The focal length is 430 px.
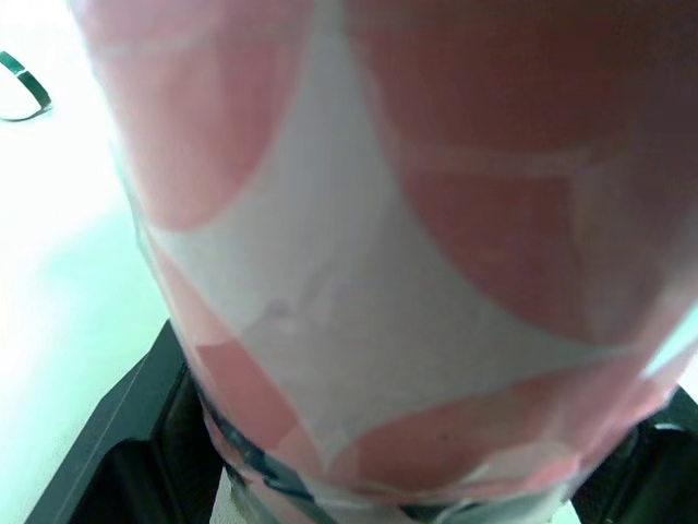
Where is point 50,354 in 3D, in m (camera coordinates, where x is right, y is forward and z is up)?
(-0.075, 0.105, -0.023)

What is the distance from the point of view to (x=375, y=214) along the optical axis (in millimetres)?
57

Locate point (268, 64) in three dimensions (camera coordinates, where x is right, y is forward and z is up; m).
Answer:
(-0.011, 0.057, 0.026)

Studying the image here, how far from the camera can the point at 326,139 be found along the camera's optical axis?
0.187 ft

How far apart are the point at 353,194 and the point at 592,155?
0.106 ft

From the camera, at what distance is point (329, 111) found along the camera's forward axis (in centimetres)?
5.6

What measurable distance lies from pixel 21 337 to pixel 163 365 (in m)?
0.068

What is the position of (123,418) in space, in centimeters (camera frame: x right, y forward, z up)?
(-3.2, 6.0, -2.2)

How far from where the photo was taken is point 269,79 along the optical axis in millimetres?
57

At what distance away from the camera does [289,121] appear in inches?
2.27

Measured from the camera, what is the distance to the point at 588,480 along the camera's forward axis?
6.7 cm

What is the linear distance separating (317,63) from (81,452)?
63mm

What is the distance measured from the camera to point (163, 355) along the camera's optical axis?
0.220 feet

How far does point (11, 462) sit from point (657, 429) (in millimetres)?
118

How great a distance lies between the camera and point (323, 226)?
58 mm

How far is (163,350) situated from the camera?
6.8cm

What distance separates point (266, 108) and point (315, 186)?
0.013 metres
